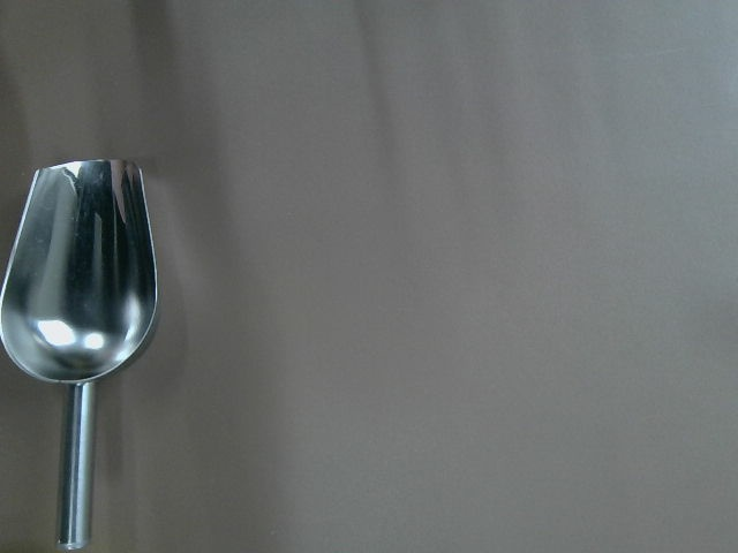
Could you work out the distance between the surface at (155, 127) and the steel scoop near (82, 277)? In cm, please. Answer: 11.1 centimetres
Tell me the distance between the surface at (58, 130) and the surface at (123, 392). In cm, please. Answer: 18.5 centimetres
Q: distance between the surface at (452, 95) and the surface at (359, 380)? In cm, please. Answer: 20.5 centimetres
